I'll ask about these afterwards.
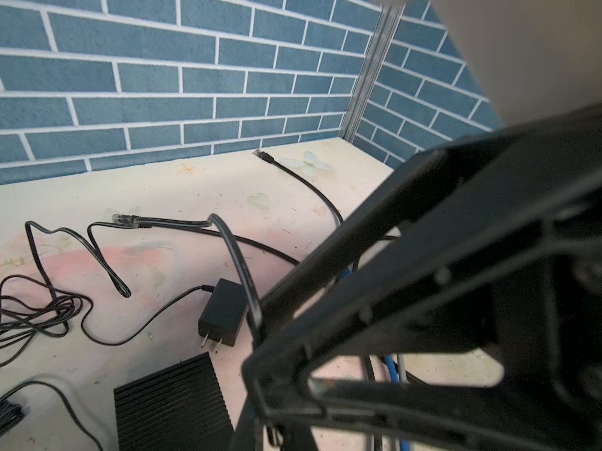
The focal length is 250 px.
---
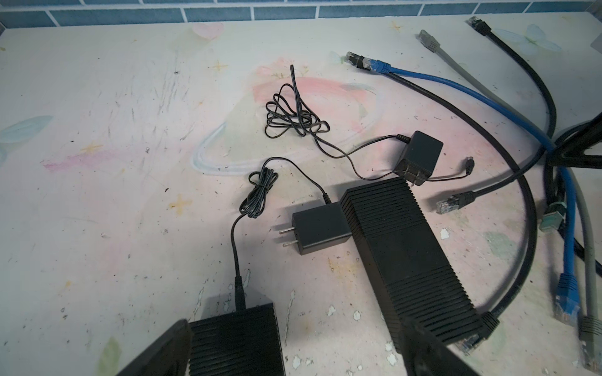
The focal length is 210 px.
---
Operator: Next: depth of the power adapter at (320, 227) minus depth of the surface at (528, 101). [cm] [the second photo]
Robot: -12.7 cm
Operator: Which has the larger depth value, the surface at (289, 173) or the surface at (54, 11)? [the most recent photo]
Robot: the surface at (54, 11)
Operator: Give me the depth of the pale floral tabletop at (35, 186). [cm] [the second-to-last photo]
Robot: 29.8 cm
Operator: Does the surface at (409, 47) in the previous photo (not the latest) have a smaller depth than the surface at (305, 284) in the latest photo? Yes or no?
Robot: no
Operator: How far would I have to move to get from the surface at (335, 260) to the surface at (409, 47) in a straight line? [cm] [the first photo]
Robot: 73.2 cm
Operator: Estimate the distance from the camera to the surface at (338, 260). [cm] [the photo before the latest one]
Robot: 7.6 cm
